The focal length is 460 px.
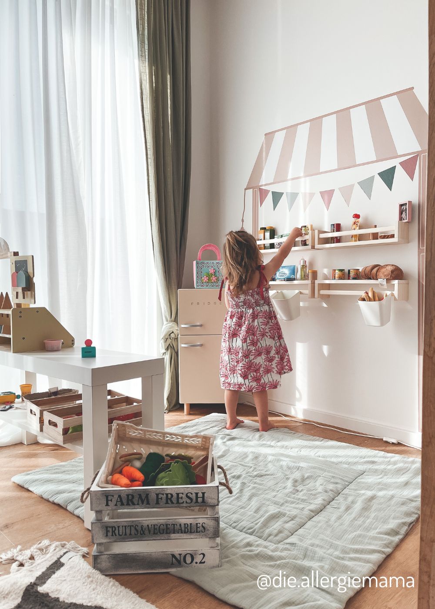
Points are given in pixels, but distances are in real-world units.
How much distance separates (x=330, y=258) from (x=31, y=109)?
2.05m

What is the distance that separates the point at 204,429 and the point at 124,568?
1.49 m

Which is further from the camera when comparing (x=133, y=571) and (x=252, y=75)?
(x=252, y=75)

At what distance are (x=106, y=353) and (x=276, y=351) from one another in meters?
1.20

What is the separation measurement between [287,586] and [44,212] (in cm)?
234

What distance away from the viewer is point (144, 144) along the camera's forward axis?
11.0 ft

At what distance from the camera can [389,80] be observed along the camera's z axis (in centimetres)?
269

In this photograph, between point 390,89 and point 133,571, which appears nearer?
point 133,571

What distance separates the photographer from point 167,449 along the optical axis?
5.74 ft

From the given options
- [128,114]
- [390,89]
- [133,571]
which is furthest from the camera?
[128,114]

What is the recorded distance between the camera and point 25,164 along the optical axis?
2.67 metres

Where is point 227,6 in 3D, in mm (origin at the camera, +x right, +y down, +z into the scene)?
(80, -2421, 3715)

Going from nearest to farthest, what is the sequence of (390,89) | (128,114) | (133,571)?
(133,571)
(390,89)
(128,114)

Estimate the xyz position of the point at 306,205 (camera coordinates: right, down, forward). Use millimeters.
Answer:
(617, -686, 3152)

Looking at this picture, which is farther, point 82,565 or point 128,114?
point 128,114

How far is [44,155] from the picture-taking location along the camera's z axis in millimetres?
2736

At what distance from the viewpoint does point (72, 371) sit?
1.72m

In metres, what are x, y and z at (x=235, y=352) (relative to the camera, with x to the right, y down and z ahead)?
(0.11, 0.30, 2.87)

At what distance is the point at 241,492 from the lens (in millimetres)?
1999

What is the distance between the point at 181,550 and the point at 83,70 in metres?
2.81

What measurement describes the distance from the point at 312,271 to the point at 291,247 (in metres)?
0.23

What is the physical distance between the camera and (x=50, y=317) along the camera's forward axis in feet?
7.18

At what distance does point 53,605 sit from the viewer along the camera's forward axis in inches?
51.2
